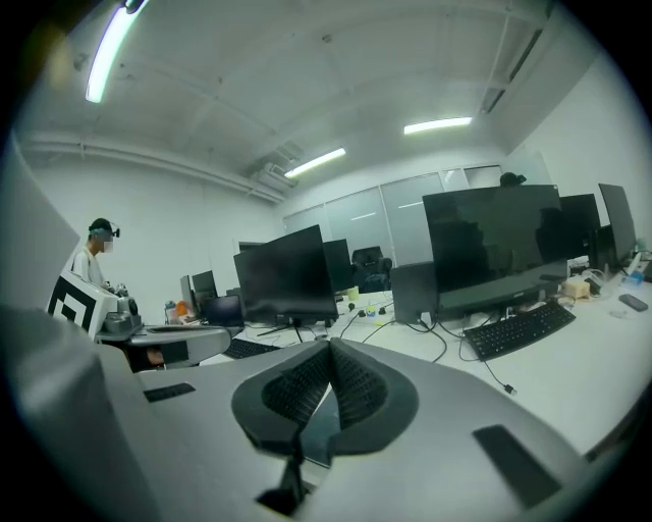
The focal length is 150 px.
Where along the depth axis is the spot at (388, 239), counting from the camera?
The spot at (388, 239) sits about 3.064 m away.
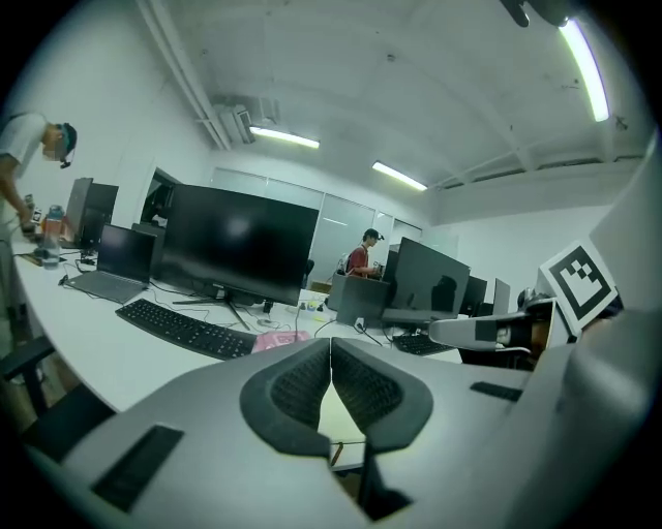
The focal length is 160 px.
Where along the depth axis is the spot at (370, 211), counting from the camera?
The spot at (370, 211) sits about 3.626 m away.
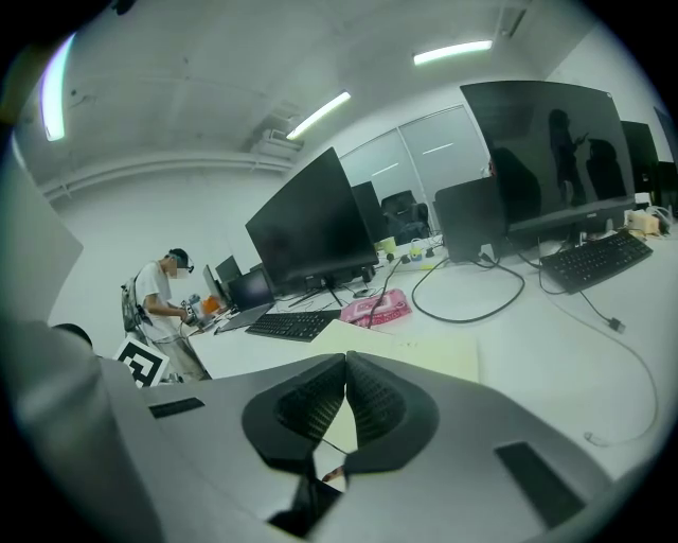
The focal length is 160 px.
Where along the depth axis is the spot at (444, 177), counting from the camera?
The spot at (444, 177) sits about 2.266 m away.
